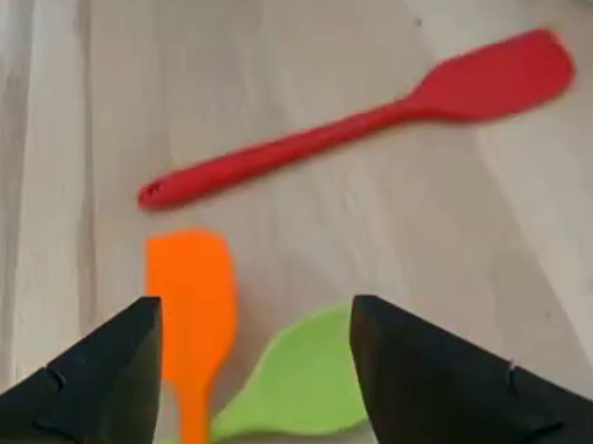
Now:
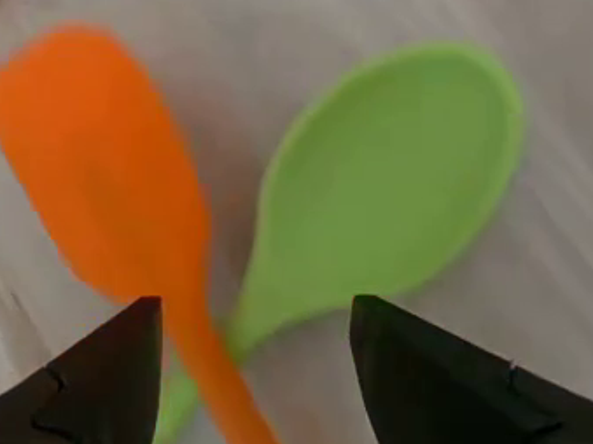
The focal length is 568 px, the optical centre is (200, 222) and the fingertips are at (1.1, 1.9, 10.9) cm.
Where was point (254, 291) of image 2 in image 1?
[239, 401]
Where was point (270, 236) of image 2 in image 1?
[260, 375]
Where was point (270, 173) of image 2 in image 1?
[272, 343]
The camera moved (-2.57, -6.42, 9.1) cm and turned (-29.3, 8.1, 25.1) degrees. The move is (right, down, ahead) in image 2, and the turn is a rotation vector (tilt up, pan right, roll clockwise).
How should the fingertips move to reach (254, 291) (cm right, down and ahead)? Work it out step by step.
In image 1: (239, 401)
Lens distortion: small
Without the rotation = (239, 401) rotated by (29.3, -8.1, -25.1) degrees = (167, 97)
Parallax in y = 97 - 291 = -194 px
Pixels from centre = 97 - 222 = -125 px
Depth = (focal length * move down - pixels from centre * move ahead) / parallax = (568 * (-6.42) - (-125) * 9.1) / (-194) = (-3646.56 - (-1137.5)) / (-194) = -2509.06 / (-194) = 12.9 cm
Right of the camera = (x - centre x) * depth / focal length = (254 - 200) * 12.9 / 568 = 1.2 cm
Down from the camera = (y - centre y) * depth / focal length = (291 - 222) * 12.9 / 568 = 1.6 cm
Offset = (right, down, depth) - fingertips = (1.2, 1.6, 12.9) - (1.1, 1.9, 10.9) = (0.1, -0.3, 2.0) cm
Between the fingers? no
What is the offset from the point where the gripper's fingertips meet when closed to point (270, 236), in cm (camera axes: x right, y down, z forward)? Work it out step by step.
In image 1: (260, 375)
Lens distortion: small
Without the rotation = (260, 375) rotated by (29.3, -8.1, -25.1) degrees = (175, 64)
Parallax in y = 64 - 236 = -172 px
Pixels from centre = 64 - 222 = -158 px
Depth = (focal length * move down - pixels from centre * move ahead) / parallax = (568 * (-6.42) - (-158) * 9.1) / (-172) = (-3646.56 - (-1437.8)) / (-172) = -2208.76 / (-172) = 12.8 cm
Right of the camera = (x - centre x) * depth / focal length = (270 - 200) * 12.8 / 568 = 1.6 cm
Down from the camera = (y - centre y) * depth / focal length = (236 - 222) * 12.8 / 568 = 0.3 cm
Offset = (right, down, depth) - fingertips = (1.6, 0.3, 12.8) - (1.1, 1.9, 10.9) = (0.5, -1.6, 1.9) cm
Between the fingers? no
